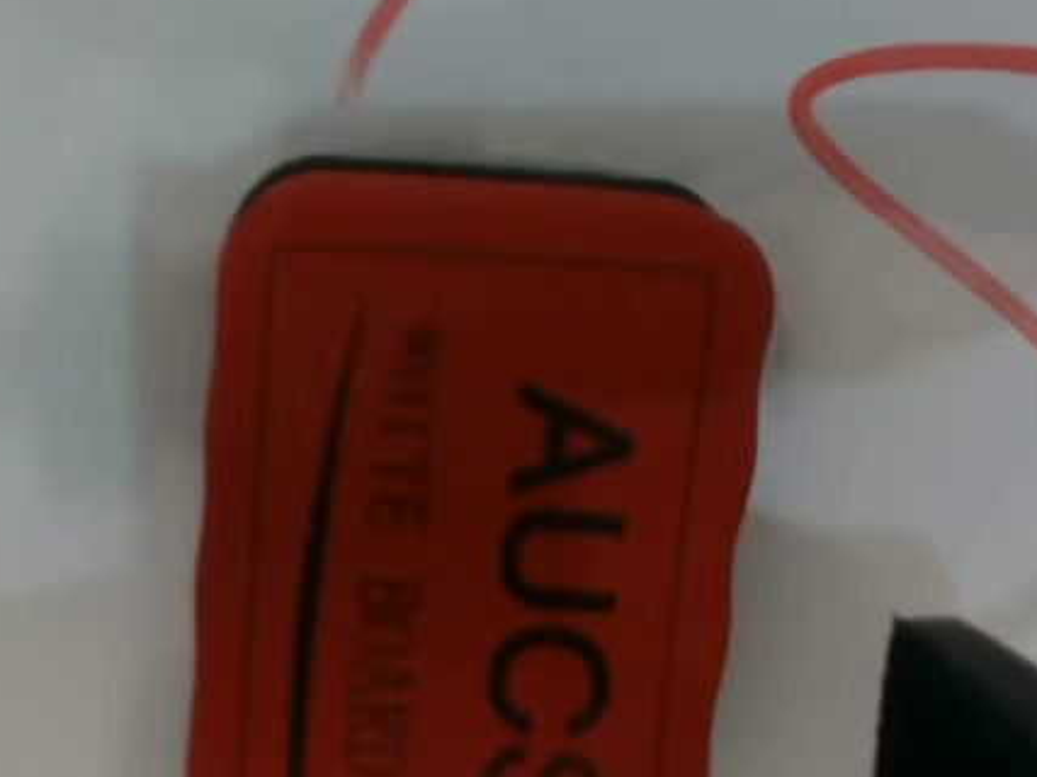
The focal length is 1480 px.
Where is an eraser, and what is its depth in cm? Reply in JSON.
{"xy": [494, 576], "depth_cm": 16.1}
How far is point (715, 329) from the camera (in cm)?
15.7
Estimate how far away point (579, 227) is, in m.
0.156
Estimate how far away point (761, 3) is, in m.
0.172
